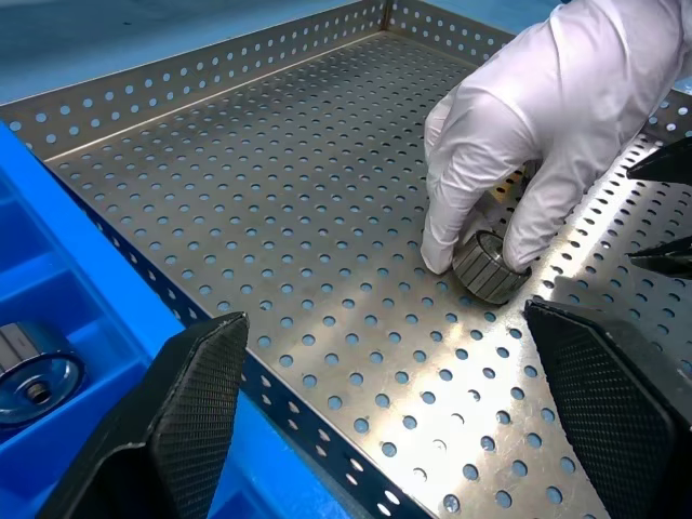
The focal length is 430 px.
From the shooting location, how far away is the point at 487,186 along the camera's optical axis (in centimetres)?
22.7

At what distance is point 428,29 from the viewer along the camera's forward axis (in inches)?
20.16

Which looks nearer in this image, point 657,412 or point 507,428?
point 657,412

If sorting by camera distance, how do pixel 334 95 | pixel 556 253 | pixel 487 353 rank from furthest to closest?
pixel 334 95 → pixel 556 253 → pixel 487 353

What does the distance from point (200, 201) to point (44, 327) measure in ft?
0.481

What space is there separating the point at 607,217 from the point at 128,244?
34.4cm

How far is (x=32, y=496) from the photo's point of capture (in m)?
0.149

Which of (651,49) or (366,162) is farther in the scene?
(366,162)

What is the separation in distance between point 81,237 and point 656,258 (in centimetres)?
28.7

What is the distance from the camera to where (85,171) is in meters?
0.309

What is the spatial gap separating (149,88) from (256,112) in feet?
0.291

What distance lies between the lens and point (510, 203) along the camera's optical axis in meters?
0.339

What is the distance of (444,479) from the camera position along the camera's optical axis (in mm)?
191

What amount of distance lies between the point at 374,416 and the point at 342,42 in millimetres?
453

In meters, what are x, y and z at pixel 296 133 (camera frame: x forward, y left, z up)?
(0.363, 0.042, 0.110)

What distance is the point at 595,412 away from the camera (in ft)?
0.248

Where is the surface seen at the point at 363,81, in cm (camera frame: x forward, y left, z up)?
(44.0, -1.8, 18.7)

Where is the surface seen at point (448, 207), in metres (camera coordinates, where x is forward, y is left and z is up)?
(0.239, -0.057, 0.031)

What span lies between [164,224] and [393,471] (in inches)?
8.08

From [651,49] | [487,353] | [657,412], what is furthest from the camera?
[487,353]

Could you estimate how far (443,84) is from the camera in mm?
461

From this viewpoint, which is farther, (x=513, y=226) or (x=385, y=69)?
(x=385, y=69)

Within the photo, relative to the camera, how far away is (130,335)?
14.0cm
